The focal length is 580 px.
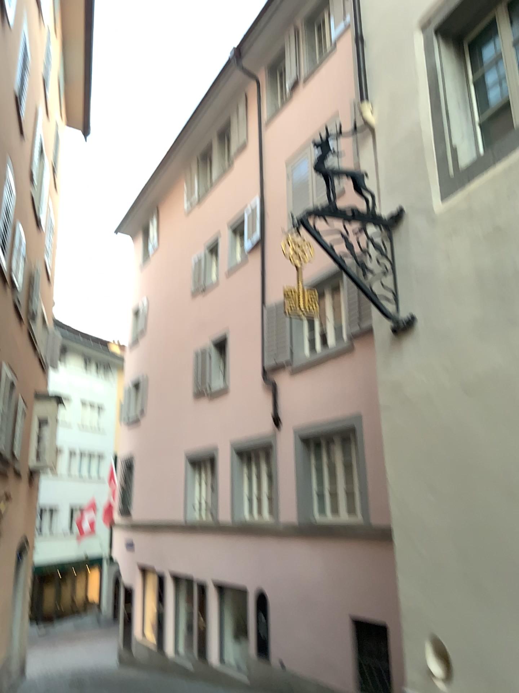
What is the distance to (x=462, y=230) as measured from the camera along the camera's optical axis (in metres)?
3.88

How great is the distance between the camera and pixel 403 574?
13.9ft

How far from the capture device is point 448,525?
3818 millimetres

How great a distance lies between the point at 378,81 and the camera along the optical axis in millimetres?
4895

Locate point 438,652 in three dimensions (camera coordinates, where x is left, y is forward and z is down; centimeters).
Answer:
(-117, 381, 203)

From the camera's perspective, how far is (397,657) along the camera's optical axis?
170 inches

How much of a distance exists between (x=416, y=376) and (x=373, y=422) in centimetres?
70

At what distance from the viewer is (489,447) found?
11.6 ft

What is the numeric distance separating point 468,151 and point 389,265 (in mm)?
1008

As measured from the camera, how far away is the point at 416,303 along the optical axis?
14.1ft

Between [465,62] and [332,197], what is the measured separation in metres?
1.36

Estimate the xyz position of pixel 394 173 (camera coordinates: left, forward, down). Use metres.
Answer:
(-1.08, 4.66, -1.38)

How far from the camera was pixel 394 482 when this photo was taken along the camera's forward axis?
174 inches

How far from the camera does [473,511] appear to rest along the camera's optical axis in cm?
361

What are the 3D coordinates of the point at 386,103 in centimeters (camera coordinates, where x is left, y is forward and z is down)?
(-105, 480, -201)
